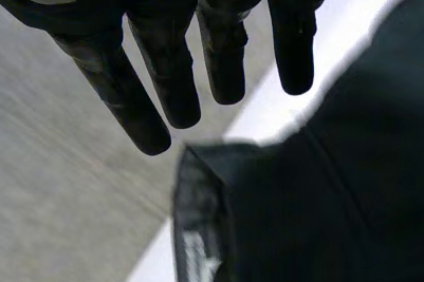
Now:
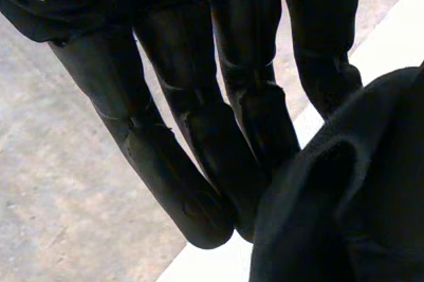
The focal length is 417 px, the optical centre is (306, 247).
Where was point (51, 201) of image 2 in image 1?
[0, 215]
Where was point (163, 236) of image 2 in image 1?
[124, 239]
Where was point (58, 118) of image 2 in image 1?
out of view
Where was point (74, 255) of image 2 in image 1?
[33, 268]
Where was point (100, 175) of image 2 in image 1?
[49, 185]
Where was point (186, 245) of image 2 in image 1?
[150, 245]
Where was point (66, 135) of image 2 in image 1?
[5, 146]
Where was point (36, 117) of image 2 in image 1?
out of view
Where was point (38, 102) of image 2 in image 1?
out of view
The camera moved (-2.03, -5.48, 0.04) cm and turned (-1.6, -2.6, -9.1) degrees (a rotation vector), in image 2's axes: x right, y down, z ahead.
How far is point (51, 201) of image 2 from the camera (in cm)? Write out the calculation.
In image 1: (0, 215)
Lens distortion: small
With the camera's turn undone = (0, 215) rotated by (1.6, 2.6, 9.1) degrees = (36, 159)
Shift in y = 159 − 201 = -42 px
Pixels from centre = 159 − 247 = -88 px
Depth = (focal length × move down − pixels from centre × move ahead) ÷ shift = (417 × (-5.48) − (-88) × 0.04) ÷ (-42) = (-2285.16 − (-3.52)) ÷ (-42) = -2281.64 ÷ (-42) = 54.3 cm
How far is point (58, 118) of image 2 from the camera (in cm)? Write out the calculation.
In image 1: out of view, so can't triangulate
Estimated depth ≈ 53.2 cm
